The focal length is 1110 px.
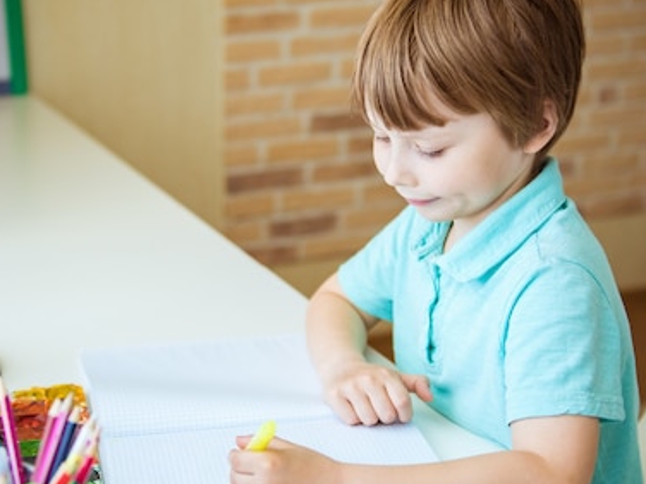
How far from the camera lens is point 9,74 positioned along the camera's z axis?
2377 millimetres

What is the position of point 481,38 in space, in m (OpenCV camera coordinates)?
(0.13, -0.17, 0.94)

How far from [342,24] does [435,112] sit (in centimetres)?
167

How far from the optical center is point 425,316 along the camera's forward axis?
1086mm

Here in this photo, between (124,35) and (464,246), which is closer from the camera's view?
(464,246)

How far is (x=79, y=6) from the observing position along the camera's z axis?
7.84 feet

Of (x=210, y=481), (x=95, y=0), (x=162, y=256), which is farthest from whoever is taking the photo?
(x=95, y=0)

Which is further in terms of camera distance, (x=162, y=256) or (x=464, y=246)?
(x=162, y=256)

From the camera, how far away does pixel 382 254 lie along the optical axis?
1172 mm

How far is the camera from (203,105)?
2.54 metres

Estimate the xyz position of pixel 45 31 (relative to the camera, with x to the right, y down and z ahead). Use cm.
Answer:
(-60, -46, 238)

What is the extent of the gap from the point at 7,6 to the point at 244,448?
173 cm

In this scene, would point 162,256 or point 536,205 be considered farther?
point 162,256

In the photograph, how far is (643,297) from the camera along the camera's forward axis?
3.16m

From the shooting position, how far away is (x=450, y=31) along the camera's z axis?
95 cm

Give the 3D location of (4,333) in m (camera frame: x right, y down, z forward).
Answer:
(-0.34, 0.10, 1.15)

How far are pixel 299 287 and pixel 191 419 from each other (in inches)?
71.5

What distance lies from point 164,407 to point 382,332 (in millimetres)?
1908

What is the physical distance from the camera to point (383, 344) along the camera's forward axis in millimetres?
2778

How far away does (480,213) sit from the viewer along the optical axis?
3.43ft

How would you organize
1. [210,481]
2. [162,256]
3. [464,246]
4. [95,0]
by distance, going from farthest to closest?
[95,0]
[162,256]
[464,246]
[210,481]

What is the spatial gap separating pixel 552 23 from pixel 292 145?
5.51ft

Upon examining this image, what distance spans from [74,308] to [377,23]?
48 cm
